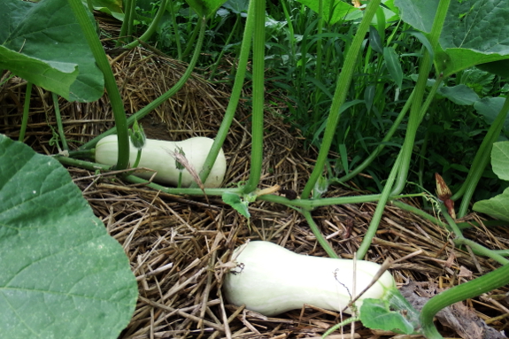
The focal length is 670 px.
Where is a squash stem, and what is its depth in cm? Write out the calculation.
Pixel: (158, 99)
Edges: (80, 149), (204, 37)
Apparent size = √((204 − 80)² + (149 − 37)²) = 167 px
Real size ≈ 30.3 cm
Depth = focal length × real size / apparent size = 670 × 30.3 / 167 = 121.6 cm
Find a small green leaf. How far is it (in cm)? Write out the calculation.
Pixel: (383, 317)
Edges: (360, 307), (412, 330)
Apparent size = √((412 − 360)² + (330 − 307)²) = 57 px
Real size ≈ 7.2 cm
Depth = focal length × real size / apparent size = 670 × 7.2 / 57 = 84.6 cm
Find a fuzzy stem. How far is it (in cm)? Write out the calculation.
Pixel: (26, 111)
Edges: (21, 142), (29, 82)
Apparent size = √((29 − 21)² + (142 − 82)²) = 61 px
Real size ≈ 9.6 cm
Depth = focal length × real size / apparent size = 670 × 9.6 / 61 = 105.4 cm
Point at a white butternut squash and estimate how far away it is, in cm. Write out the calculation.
Pixel: (297, 280)
Edges: (225, 278), (395, 285)
Apparent size = √((395 − 225)² + (285 − 278)²) = 170 px
Real size ≈ 24.9 cm
Depth = focal length × real size / apparent size = 670 × 24.9 / 170 = 98.1 cm
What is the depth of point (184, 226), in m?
1.045
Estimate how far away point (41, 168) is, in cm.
84.0
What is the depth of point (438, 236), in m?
1.130
